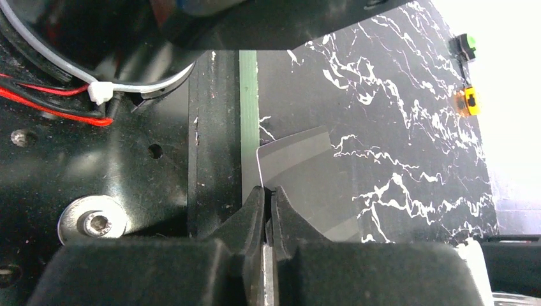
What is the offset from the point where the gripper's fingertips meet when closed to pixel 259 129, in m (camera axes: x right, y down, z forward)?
(-0.005, -0.035, 0.014)

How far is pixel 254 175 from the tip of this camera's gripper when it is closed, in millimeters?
17

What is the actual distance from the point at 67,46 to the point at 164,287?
85mm

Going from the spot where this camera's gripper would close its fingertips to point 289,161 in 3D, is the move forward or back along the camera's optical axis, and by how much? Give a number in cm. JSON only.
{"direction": "forward", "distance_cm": 2.6}

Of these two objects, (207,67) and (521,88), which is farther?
(521,88)

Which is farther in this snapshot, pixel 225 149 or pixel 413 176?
pixel 413 176

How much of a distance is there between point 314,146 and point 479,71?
710 millimetres

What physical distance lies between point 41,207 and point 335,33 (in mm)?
239

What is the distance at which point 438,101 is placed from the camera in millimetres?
438

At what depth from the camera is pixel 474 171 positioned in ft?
1.766

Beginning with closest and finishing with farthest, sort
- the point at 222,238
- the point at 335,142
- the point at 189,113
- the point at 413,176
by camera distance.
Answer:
the point at 222,238
the point at 189,113
the point at 335,142
the point at 413,176

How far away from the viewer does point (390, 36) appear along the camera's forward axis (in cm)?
33.7

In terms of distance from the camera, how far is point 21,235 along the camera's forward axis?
0.274ft

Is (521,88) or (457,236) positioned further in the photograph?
(521,88)

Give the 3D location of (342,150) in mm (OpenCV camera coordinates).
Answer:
(56, -4, 218)

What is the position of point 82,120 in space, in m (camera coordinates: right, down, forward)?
(-0.067, -0.012, 0.097)

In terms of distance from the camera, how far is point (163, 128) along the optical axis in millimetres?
120

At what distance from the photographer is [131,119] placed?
112 millimetres

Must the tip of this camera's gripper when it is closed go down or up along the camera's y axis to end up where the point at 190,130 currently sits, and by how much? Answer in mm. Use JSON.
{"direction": "up", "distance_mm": 31}

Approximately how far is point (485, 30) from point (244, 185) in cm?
75.1

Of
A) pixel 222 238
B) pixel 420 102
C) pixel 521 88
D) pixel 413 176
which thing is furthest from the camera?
pixel 521 88

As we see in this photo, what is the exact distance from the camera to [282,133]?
0.174 metres

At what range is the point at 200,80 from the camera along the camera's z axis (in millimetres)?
153

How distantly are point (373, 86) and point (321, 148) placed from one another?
4.85 inches

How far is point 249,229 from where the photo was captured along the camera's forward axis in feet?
0.282

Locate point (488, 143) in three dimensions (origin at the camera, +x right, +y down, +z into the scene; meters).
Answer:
(0.515, -0.030, 0.648)

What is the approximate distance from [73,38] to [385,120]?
0.270 meters
